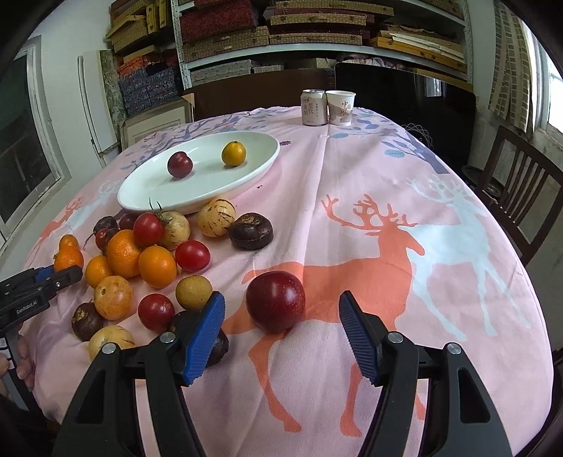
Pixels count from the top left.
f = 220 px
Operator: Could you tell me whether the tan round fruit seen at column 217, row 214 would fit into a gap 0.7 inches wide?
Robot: Nope
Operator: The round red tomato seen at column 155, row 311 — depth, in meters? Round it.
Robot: It's roughly 0.13 meters from the lens.
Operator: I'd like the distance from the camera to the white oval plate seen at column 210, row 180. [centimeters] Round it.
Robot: Maybe 29 centimeters.
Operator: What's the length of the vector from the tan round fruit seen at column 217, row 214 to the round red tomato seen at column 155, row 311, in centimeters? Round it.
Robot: Around 10 centimeters, point to point.
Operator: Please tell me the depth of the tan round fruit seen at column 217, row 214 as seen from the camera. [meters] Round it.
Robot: The tan round fruit seen at column 217, row 214 sits about 0.19 meters away.
